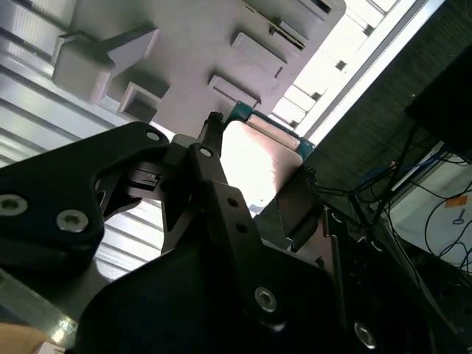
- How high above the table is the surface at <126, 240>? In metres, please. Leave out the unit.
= 0.00
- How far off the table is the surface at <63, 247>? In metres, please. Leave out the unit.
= 0.28
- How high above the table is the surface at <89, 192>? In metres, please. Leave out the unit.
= 0.26
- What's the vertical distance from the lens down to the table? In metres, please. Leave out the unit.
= 0.31
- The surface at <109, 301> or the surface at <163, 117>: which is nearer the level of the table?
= surface at <163, 117>
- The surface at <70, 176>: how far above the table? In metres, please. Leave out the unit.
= 0.25
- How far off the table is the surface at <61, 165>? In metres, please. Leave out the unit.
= 0.25
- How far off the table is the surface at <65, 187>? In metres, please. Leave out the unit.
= 0.26
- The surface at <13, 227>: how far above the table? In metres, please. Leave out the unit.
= 0.27
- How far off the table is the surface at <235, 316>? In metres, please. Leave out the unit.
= 0.28
